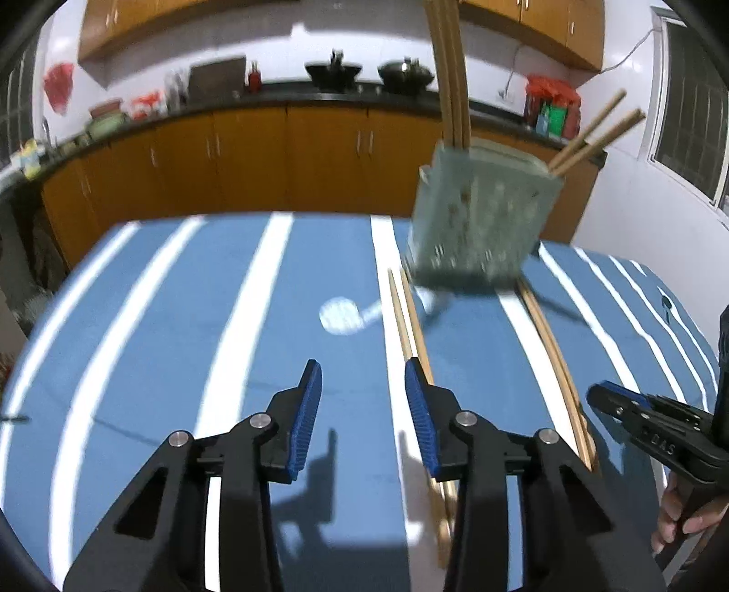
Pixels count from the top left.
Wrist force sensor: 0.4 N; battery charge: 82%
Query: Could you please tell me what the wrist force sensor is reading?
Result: It reads 0.4 N.
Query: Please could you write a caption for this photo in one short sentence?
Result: A gripper reaches over a blue and white striped table in a kitchen with wooden cabinets.
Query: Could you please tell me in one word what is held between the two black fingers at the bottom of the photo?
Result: Nothing
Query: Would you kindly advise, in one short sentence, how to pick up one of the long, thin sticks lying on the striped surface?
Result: Grip the stick gently near its middle so that it stays balanced as you lift it.
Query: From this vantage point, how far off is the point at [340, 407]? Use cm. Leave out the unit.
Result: 17.9
